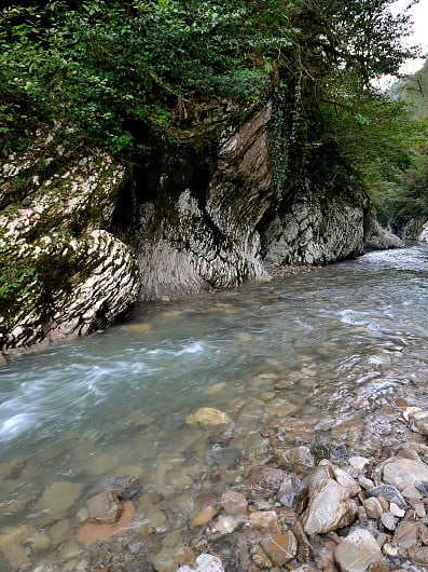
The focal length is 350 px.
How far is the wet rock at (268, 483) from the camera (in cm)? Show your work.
Edge pixels: (244, 481), (283, 481)
True size ≈ 22.9 cm
Size in pixels = 283 − 244 = 39 px
Distance from the camera = focal length × true size ÷ size in pixels = 350 × 22.9 ÷ 39 = 205.5 cm
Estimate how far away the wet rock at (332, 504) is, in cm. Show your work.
Edge pixels: (327, 479), (327, 533)
True size ≈ 26.9 cm
Size in pixels = 533 − 479 = 54 px
Distance from the camera = focal length × true size ÷ size in pixels = 350 × 26.9 ÷ 54 = 174.4 cm
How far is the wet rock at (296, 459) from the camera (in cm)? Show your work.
Edge pixels: (274, 457), (314, 457)
True size ≈ 25.8 cm
Size in pixels = 314 − 274 = 40 px
Distance from the camera = focal length × true size ÷ size in pixels = 350 × 25.8 ÷ 40 = 225.8 cm
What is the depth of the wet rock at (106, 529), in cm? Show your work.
Edge pixels: (78, 540), (135, 508)
True size ≈ 33.6 cm
Size in pixels = √((135 − 78)² + (540 − 508)²) = 65 px
Distance from the camera = focal length × true size ÷ size in pixels = 350 × 33.6 ÷ 65 = 180.9 cm
